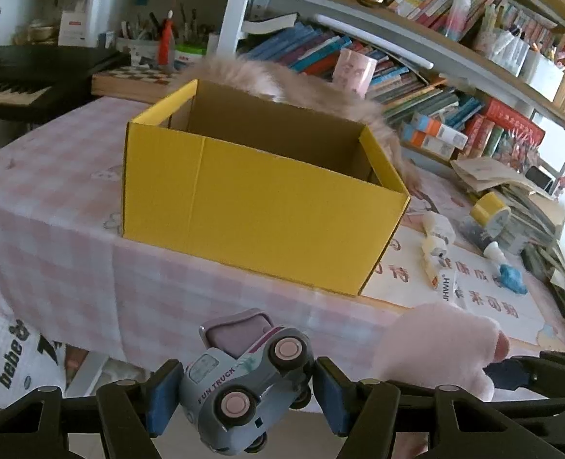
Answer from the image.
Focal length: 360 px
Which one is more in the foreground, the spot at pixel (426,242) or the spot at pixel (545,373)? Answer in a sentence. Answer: The nearer one is the spot at pixel (545,373).
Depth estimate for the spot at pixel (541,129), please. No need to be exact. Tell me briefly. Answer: About 831 millimetres.
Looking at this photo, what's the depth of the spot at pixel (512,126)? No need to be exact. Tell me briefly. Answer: 848 millimetres from the camera.
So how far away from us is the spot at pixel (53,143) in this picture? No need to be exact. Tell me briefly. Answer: Close to 444 millimetres.
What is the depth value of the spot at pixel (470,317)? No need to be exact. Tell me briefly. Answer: Close to 179 millimetres.
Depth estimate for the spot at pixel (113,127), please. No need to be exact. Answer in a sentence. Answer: The depth is 536 millimetres.
